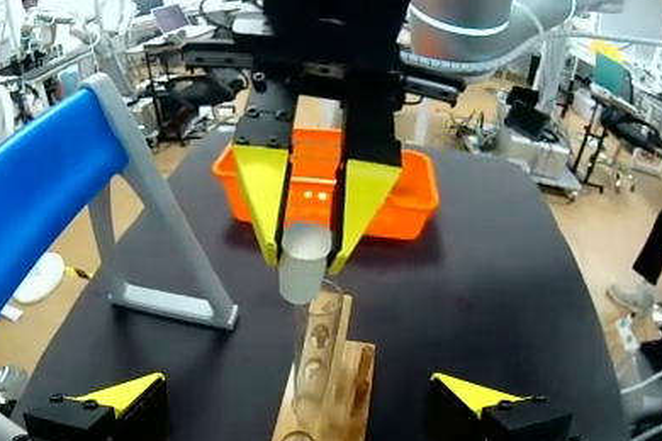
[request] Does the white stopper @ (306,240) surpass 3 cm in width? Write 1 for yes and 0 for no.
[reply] 0
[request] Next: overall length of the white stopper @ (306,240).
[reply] 3.2 cm
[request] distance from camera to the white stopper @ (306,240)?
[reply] 12.7 cm
